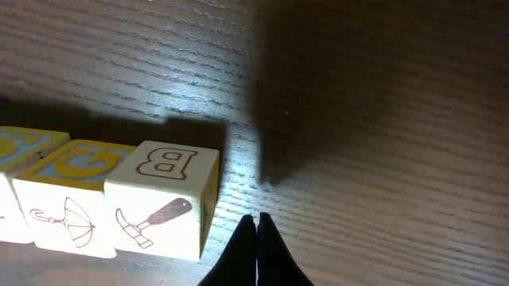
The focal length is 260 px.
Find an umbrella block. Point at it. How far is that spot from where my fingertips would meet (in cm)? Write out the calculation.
Where the fingertips would meet: at (251, 236), depth ~ 9.5 cm
Umbrella block: at (59, 186), depth ~ 7.8 cm
Ahead = object depth - fingertip depth = 7.8 - 9.5 = -1.7 cm
Right of the fingertips ~ -5.9 cm
Down from the fingertips ~ -2.1 cm
Distance = sqrt(ahead**2 + right**2 + down**2) = sqrt((-1.7)**2 + (-5.9)**2 + (-2.1)**2) = 6.5 cm
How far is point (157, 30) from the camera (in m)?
0.085
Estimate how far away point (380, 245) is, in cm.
11.7
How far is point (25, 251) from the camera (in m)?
0.140
